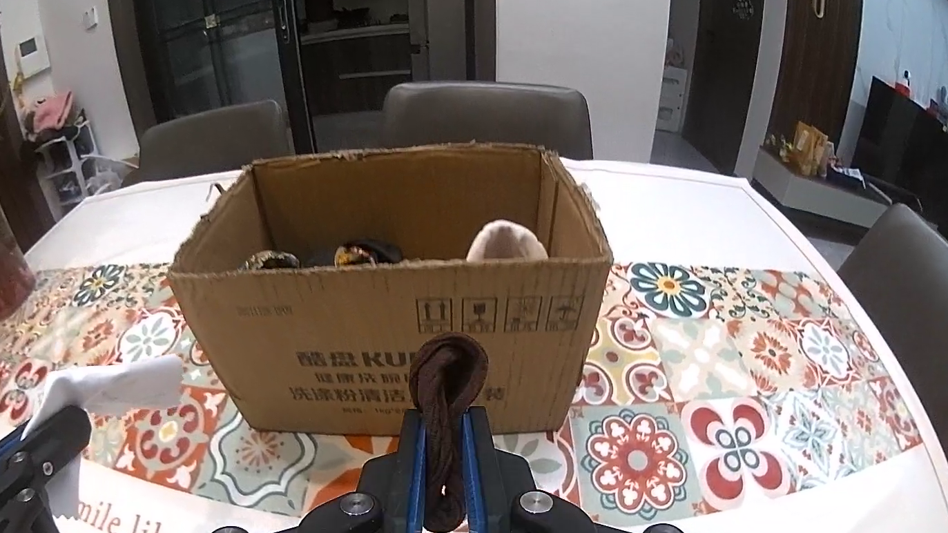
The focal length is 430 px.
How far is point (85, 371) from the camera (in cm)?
13.1
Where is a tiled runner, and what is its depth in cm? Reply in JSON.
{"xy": [730, 386], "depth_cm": 30.9}
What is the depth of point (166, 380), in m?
0.154
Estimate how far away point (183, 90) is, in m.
1.452
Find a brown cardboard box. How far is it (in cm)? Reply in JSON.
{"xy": [311, 349], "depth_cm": 22.8}
